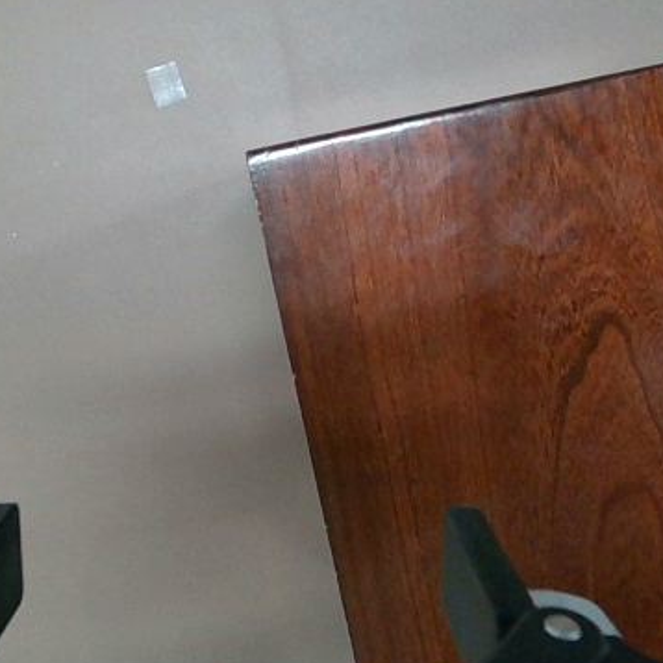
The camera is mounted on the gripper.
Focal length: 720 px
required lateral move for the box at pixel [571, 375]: right
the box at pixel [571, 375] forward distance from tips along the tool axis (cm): 18.8
